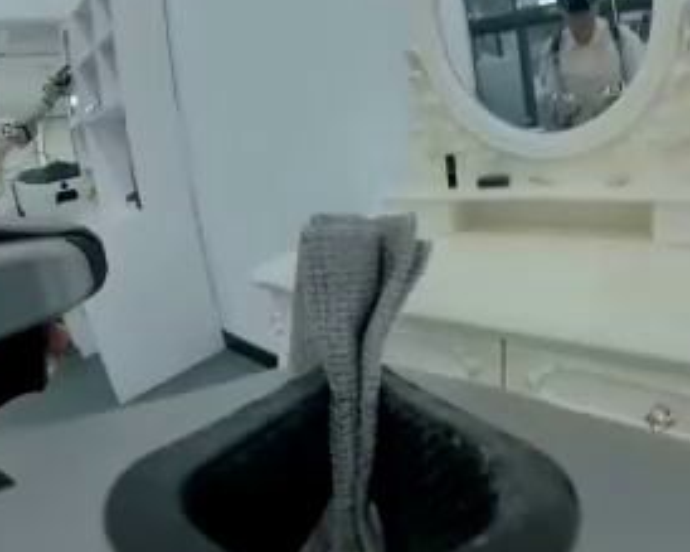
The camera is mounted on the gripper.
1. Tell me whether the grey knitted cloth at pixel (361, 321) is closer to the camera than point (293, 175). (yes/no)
Yes.
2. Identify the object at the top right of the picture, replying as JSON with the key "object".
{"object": "mirror"}
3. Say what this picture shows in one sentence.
A grey textured cloth is held upright in a dark gripper, in front of a cream-coloured dressing table.
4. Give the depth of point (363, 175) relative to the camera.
101.1 centimetres.
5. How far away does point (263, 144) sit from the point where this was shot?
123.1 centimetres.
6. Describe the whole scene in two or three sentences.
A dark gripper in the foreground holds a folded grey cloth in a room with pale walls and a grey floor. Behind it stands an ornate cream dressing table with drawers, a small shelf and an oval mirror reflecting a person in a dark cap. On the left are a white shelving unit, part of a grey padded object and some equipment in the background.
